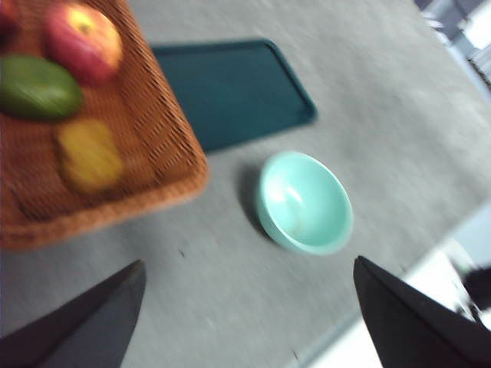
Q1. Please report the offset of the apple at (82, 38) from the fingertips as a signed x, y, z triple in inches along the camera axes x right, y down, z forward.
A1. (-6.3, -6.6, 8.2)

